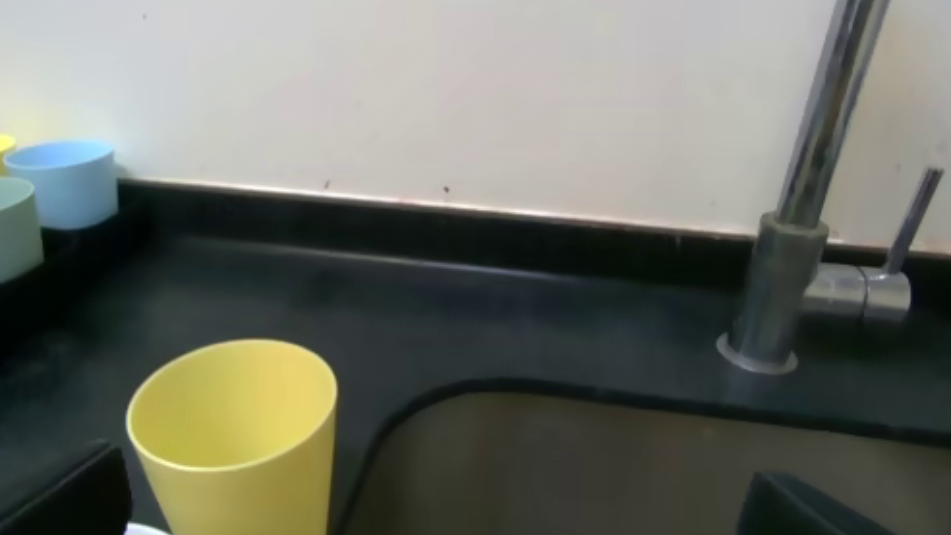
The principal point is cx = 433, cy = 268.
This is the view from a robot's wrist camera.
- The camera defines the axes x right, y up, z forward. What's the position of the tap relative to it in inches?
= 8.6, -0.4, 15.0
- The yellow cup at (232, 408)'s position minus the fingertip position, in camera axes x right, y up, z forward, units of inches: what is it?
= -3.5, -1.2, 7.0
